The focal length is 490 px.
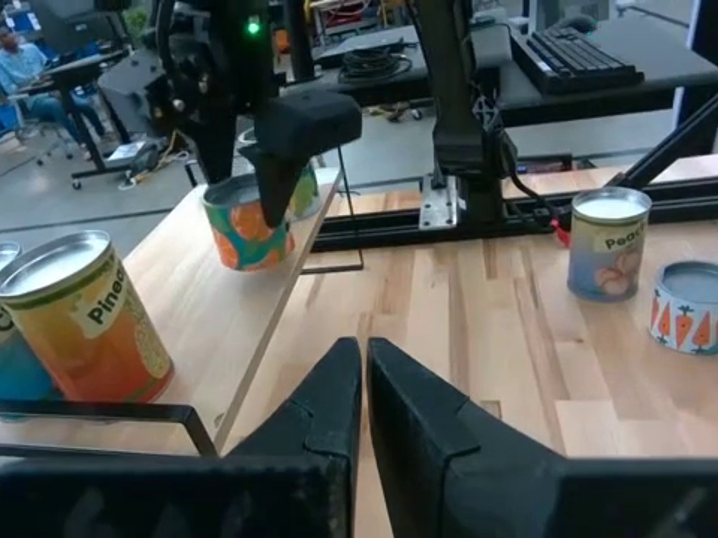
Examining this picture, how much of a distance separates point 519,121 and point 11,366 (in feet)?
2.997

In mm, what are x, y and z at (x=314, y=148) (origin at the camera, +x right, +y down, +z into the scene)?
(-27, -71, 287)

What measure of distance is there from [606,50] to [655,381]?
858mm

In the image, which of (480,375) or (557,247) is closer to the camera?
(480,375)

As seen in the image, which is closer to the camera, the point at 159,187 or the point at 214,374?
the point at 214,374

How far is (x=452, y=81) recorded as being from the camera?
543mm

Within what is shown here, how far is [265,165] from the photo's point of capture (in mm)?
322

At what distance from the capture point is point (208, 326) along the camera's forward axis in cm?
34.9

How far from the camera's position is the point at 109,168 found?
3692 millimetres

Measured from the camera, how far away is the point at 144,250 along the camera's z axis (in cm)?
48.2

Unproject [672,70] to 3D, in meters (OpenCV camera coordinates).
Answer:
(0.543, -0.345, 0.888)

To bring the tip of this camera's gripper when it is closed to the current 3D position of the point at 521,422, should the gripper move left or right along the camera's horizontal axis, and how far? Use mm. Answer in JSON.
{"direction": "right", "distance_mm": 134}

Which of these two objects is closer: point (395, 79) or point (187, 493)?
point (187, 493)

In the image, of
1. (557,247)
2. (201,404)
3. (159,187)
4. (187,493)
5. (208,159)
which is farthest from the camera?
(159,187)

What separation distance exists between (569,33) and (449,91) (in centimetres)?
81.5

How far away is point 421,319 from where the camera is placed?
54.7cm

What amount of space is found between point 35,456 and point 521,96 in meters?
0.946

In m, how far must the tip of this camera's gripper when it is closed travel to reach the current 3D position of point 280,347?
0.453

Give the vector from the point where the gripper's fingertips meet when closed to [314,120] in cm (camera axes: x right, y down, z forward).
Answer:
(-2.7, -10.6, 16.8)

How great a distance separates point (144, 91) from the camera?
26.8 cm

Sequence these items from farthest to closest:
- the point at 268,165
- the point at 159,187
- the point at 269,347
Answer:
the point at 159,187, the point at 269,347, the point at 268,165

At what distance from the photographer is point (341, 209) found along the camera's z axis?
2.546 ft

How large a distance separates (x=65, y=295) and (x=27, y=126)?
19.046 ft

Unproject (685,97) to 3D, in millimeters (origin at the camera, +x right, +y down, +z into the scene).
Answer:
(594, -313, 933)

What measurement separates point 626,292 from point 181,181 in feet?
11.437

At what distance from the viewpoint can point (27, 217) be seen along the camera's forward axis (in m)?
3.482

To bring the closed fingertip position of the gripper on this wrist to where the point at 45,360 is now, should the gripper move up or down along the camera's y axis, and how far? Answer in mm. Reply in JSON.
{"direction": "down", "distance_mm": 32}
